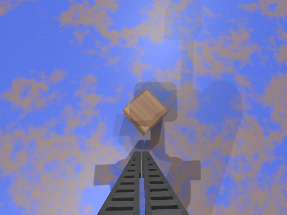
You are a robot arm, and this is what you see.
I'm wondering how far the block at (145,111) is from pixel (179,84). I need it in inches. About 3 inches.
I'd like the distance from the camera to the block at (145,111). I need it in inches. It's roughly 5 inches from the lens.
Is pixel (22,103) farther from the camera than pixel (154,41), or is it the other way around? I'd go with pixel (154,41).
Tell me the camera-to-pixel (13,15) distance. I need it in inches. Around 8 inches.
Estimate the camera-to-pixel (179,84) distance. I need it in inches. Looks like 7 inches.
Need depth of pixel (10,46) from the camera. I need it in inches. 7 inches from the camera.
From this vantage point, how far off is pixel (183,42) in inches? It's about 8 inches away.
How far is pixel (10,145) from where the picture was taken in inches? 6 inches from the camera.
